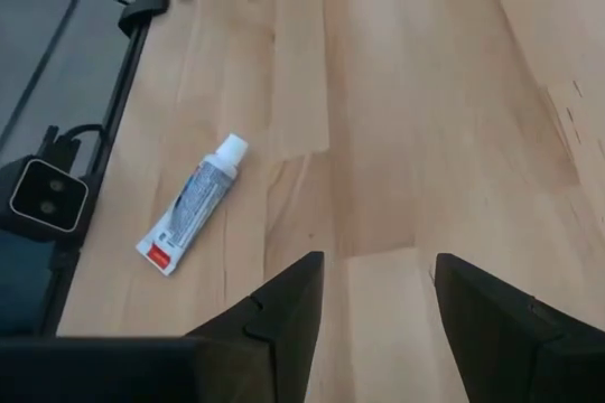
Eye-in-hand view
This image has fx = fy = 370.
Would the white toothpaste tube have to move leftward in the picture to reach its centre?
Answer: no
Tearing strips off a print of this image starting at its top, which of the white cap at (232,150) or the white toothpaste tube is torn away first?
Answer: the white cap
